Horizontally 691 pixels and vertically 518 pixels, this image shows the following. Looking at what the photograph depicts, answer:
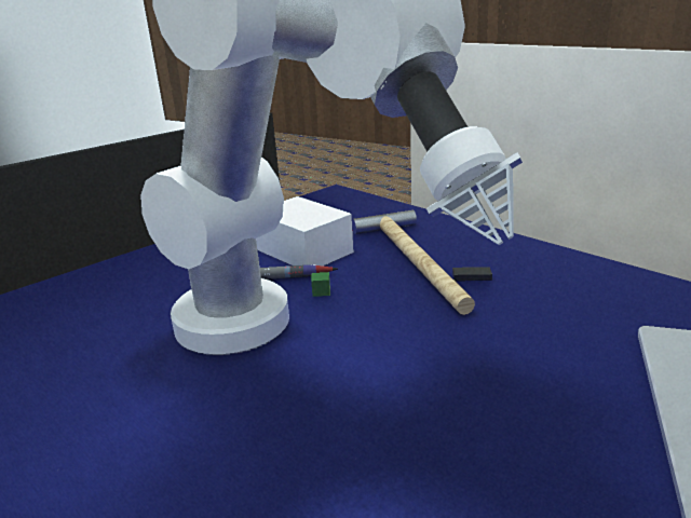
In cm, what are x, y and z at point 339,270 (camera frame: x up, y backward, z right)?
(-1.7, -88.9, -0.9)

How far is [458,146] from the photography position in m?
0.472

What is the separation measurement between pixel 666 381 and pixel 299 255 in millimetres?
516

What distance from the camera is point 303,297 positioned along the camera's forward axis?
32.16 inches

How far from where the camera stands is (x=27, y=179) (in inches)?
42.11

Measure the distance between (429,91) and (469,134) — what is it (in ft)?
0.203

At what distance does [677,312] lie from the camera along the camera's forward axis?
72.1 cm

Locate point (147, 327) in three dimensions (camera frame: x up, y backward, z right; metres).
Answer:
(-0.088, -0.767, -0.254)

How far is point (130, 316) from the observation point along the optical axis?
79.6cm

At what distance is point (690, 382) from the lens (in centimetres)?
57.7

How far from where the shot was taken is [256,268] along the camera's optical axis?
28.17 inches

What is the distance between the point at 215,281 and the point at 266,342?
0.313 feet

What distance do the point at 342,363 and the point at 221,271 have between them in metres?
0.174

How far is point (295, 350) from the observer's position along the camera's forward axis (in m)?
0.698

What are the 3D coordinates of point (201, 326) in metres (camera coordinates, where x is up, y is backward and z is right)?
(-0.079, -0.692, -0.168)

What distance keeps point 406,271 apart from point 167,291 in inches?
13.67

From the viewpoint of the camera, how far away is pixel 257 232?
2.286 ft
